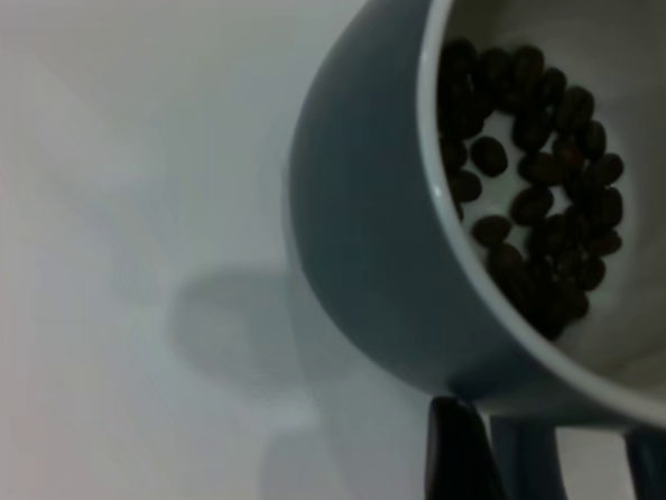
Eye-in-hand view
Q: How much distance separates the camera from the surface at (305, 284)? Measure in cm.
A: 16.5 cm.
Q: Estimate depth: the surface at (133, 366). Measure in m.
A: 0.157 m.
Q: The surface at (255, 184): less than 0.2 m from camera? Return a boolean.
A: True
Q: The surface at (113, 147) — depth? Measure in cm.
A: 15.8 cm.
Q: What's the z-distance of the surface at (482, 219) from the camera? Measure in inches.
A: 6.9 in.
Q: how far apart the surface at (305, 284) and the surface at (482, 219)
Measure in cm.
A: 4.9 cm.
